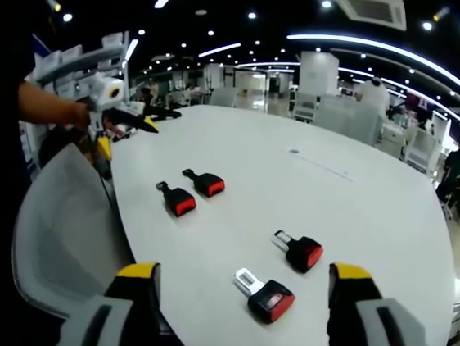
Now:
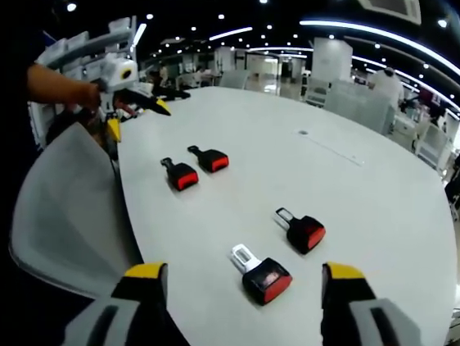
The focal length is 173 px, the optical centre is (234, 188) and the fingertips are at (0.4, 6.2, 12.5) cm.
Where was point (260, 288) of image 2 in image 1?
[266, 309]
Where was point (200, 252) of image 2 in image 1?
[203, 277]
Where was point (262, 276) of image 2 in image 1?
[267, 298]
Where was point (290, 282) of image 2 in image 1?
[293, 301]
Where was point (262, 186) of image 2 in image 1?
[258, 209]
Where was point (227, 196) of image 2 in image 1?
[225, 220]
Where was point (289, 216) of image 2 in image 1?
[287, 237]
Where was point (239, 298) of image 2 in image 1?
[245, 319]
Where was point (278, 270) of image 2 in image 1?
[282, 290]
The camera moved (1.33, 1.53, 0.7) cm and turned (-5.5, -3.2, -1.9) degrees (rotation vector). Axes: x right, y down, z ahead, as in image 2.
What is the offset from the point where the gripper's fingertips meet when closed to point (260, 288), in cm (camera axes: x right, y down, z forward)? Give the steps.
In image 1: (266, 309)
Lens distortion: too large to triangulate
Depth ≈ 16.7 cm
Right of the camera ≈ 3.0 cm
Down from the camera ≈ 11.1 cm
From the fingertips = (right, down, depth) - fingertips = (3.0, 11.1, 16.7) - (0.4, 6.2, 12.5) = (2.6, 4.9, 4.2) cm
Between the fingers? no
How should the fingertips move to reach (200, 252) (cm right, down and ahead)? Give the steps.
In image 1: (203, 277)
Lens distortion: significant, but it mostly cancels in the depth
With the camera's turn undone = (203, 277) rotated by (5.5, 3.2, 1.9) degrees = (211, 255)
Shift in x = 211 - 200 = 11 px
Pixels from centre = 211 - 234 = -23 px
Depth = (focal length × move right - pixels from centre × move ahead) / shift = (173 × 1.33 - (-23) × 0.7) / 11 = (230.09 - (-16.1)) / 11 = 246.19 / 11 = 22.4 cm
Right of the camera ≈ -4.7 cm
Down from the camera ≈ 8.8 cm
From the fingertips = (right, down, depth) - fingertips = (-4.7, 8.8, 22.4) - (0.4, 6.2, 12.5) = (-5.1, 2.6, 9.9) cm
Between the fingers? no
